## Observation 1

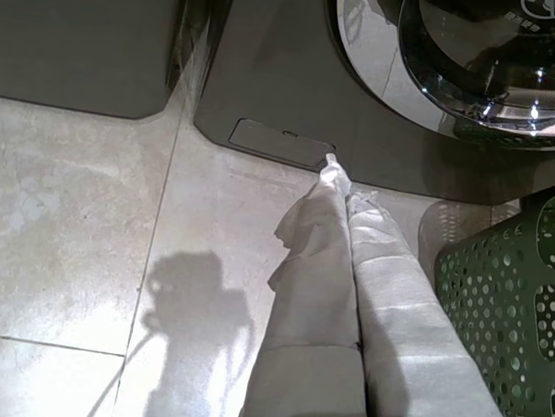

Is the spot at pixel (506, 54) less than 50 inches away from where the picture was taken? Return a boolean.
true

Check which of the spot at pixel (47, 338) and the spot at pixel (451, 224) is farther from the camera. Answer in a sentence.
Of the pair the spot at pixel (47, 338) and the spot at pixel (451, 224), the one farther out is the spot at pixel (451, 224).

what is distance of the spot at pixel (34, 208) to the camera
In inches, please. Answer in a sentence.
The distance between the lens and the spot at pixel (34, 208) is 32.9 inches.

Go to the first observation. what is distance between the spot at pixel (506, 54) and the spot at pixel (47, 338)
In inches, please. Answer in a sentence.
Measured point to point, the spot at pixel (506, 54) and the spot at pixel (47, 338) are 29.8 inches apart.

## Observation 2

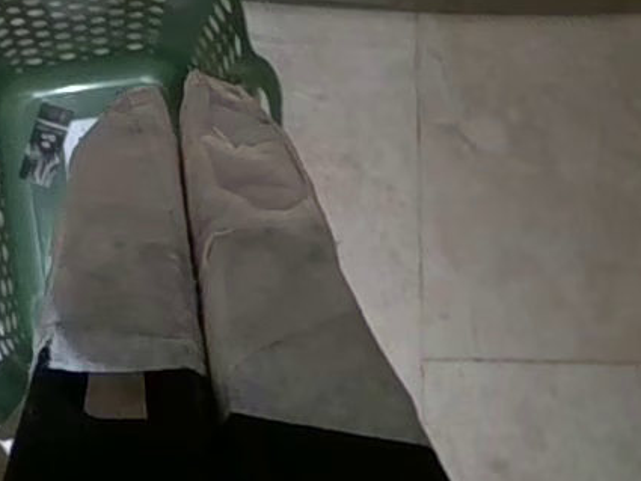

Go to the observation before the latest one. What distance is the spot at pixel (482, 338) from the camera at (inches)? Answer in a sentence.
The distance between the lens and the spot at pixel (482, 338) is 32.1 inches.

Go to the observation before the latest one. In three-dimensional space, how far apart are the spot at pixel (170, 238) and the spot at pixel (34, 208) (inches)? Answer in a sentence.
The spot at pixel (34, 208) lies at a distance from the spot at pixel (170, 238) of about 8.6 inches.

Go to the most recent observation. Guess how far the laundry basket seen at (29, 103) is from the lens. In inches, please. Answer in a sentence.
Looking through the camera, the laundry basket seen at (29, 103) is about 41.0 inches away.

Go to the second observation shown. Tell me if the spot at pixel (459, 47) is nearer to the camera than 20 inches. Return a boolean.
false

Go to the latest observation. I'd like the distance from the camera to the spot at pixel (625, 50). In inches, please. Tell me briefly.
The spot at pixel (625, 50) sits 46.5 inches from the camera.

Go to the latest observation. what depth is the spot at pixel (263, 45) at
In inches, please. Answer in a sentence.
The z-distance from the camera to the spot at pixel (263, 45) is 43.4 inches.

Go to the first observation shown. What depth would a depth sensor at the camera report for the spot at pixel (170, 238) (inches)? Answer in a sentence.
The spot at pixel (170, 238) lies at roughly 34.9 inches from the camera.

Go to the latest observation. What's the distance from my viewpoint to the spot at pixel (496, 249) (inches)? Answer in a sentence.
The distance from the camera to the spot at pixel (496, 249) is 45.1 inches.

